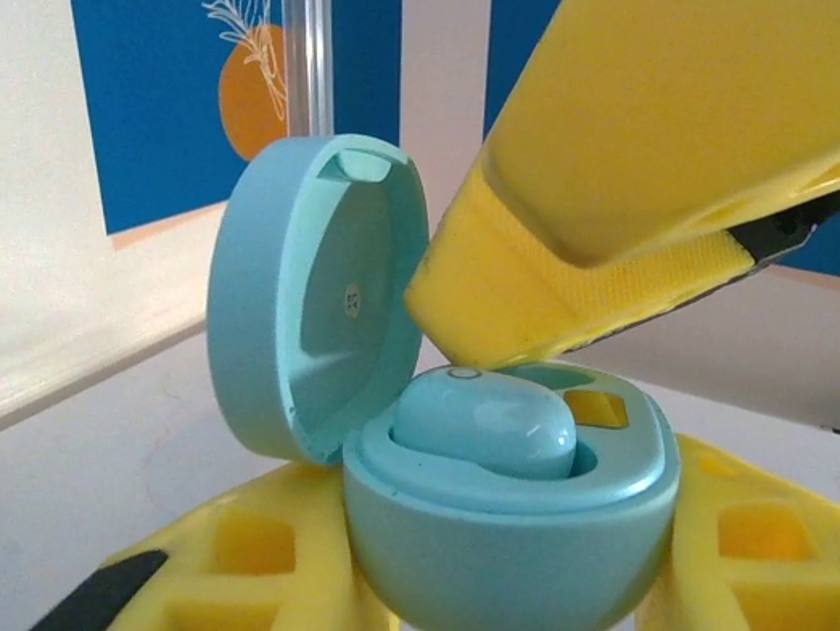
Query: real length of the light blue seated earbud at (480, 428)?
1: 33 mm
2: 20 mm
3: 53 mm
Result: 2
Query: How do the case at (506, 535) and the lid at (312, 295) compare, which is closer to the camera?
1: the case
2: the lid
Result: 1
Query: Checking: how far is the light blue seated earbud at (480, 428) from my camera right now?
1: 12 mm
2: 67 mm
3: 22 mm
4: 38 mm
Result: 2
